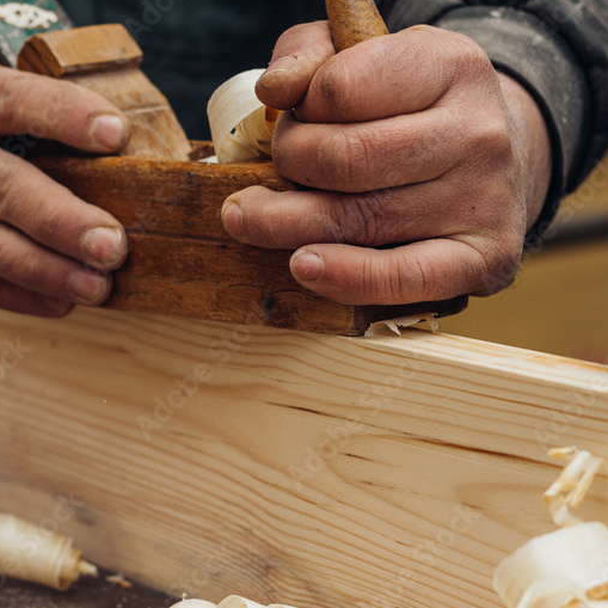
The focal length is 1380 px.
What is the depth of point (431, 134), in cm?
47.5
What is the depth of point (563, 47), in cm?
60.0
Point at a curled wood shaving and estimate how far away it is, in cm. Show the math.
Pixel: (240, 120)
Edges: (238, 74), (243, 160)
Apparent size = sqrt((243 - 238)^2 + (160 - 74)^2) = 86 px
Real size: about 3.3 cm
Depth = focal length * real size / apparent size = 1380 * 3.3 / 86 = 53.0 cm
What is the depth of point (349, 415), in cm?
49.5
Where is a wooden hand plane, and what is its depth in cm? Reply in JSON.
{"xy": [173, 170], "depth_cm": 51.9}
